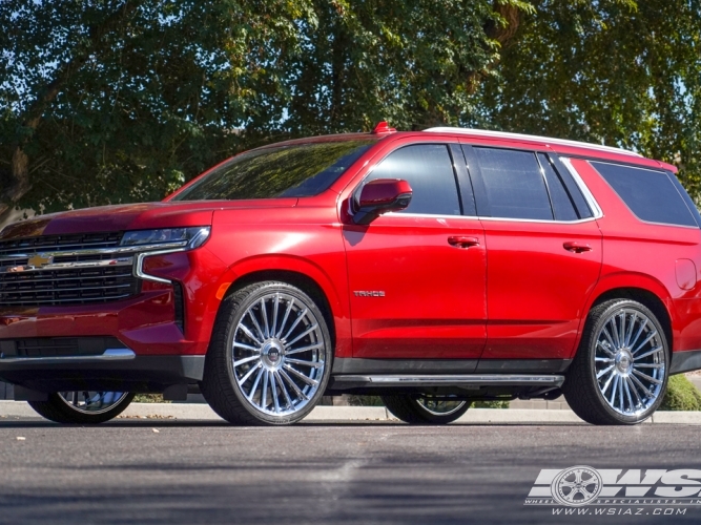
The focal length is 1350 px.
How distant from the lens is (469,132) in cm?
942

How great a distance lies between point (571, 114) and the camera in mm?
22173

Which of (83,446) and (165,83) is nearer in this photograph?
(83,446)

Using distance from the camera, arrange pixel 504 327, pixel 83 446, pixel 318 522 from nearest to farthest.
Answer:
pixel 318 522 < pixel 83 446 < pixel 504 327

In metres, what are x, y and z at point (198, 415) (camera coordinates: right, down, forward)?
(-1.51, 1.51, 13.33)

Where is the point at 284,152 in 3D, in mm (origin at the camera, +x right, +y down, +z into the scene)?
(-464, -769, 9422)

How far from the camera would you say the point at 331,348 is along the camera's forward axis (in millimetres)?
8227

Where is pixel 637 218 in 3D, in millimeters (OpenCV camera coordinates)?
(2131, -324, 9993)

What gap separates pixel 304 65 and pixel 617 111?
5.75 m

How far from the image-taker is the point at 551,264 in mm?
9227

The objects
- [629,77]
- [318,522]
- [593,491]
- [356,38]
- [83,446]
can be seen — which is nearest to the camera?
[318,522]

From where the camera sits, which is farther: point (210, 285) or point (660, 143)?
point (660, 143)

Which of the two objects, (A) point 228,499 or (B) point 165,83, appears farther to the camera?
(B) point 165,83

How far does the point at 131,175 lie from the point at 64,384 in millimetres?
10326

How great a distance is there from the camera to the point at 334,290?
820cm

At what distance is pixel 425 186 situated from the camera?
891 centimetres

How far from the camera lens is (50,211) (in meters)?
18.5

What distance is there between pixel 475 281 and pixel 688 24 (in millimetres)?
13874

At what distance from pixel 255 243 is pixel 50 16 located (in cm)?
1110

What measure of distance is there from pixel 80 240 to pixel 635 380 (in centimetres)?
419

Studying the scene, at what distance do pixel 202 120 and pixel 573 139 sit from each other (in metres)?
6.69

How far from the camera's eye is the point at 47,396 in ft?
29.2

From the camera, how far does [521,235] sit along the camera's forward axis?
9.15m
